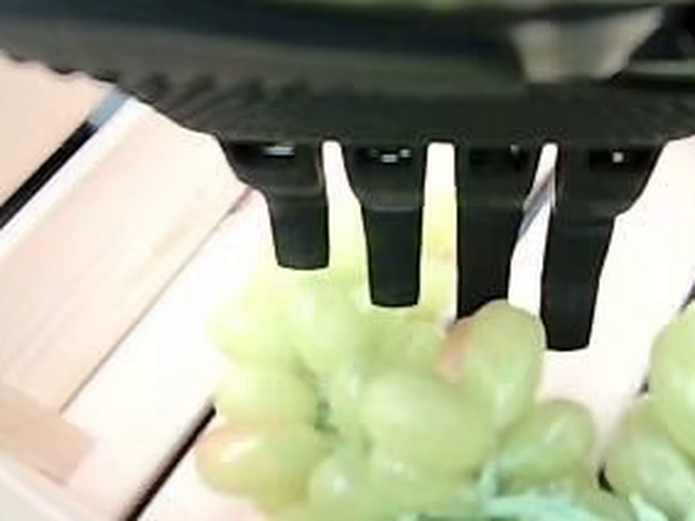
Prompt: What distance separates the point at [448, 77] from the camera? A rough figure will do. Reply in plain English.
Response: The camera sees the point at [448, 77] at a depth of 6cm.

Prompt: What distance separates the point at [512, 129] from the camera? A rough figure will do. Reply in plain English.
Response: The camera sees the point at [512, 129] at a depth of 7cm.

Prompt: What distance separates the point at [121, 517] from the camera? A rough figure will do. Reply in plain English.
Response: The camera sees the point at [121, 517] at a depth of 25cm.

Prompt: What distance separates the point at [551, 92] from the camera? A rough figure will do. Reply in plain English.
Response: The camera sees the point at [551, 92] at a depth of 7cm.

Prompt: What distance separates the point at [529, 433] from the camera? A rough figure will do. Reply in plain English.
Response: The camera sees the point at [529, 433] at a depth of 15cm.

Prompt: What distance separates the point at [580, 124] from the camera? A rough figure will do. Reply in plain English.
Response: The camera sees the point at [580, 124] at a depth of 7cm.

